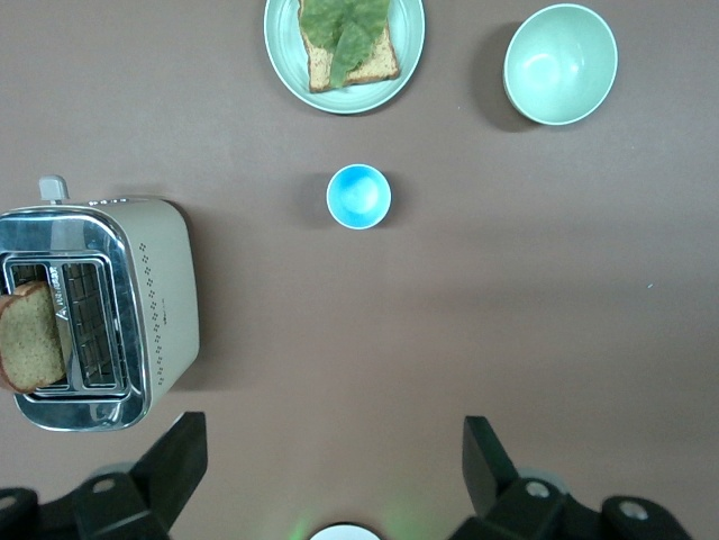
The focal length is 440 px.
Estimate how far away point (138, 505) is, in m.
0.093
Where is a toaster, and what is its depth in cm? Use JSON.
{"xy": [114, 258], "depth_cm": 43.8}
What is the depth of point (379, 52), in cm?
54.1
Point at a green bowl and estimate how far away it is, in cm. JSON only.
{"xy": [563, 59], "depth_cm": 55.5}
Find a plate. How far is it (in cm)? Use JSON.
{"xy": [283, 39], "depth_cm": 54.8}
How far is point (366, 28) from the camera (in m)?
0.527
